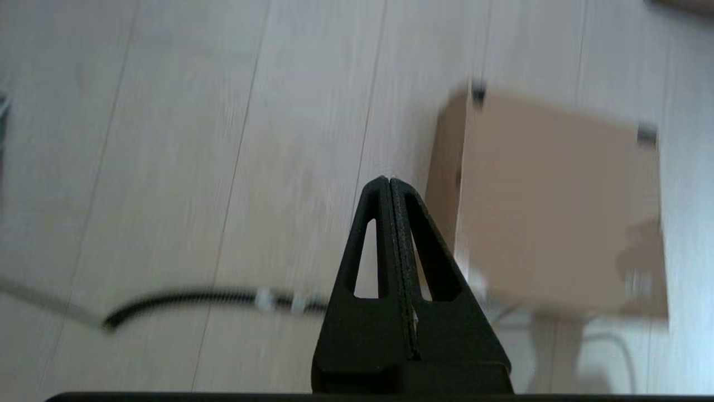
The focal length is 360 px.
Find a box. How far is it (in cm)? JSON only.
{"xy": [544, 185], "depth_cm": 54.6}
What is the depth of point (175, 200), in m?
0.60
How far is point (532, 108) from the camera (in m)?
0.56
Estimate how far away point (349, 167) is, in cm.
64.7
